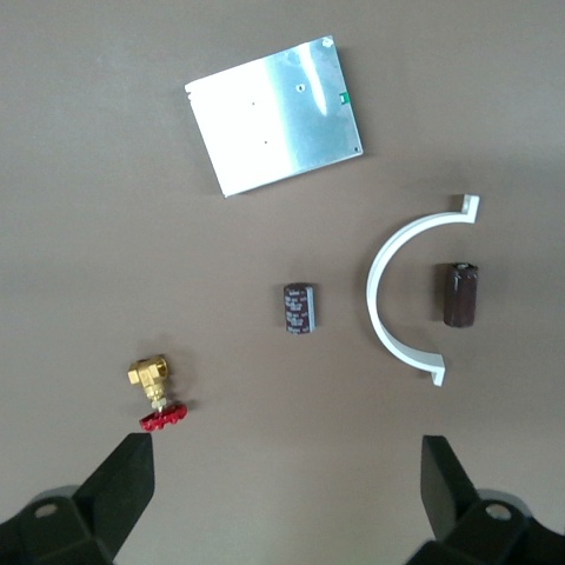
The distance from the fingertips to the brass valve seen at (150, 383) is 0.366 m.
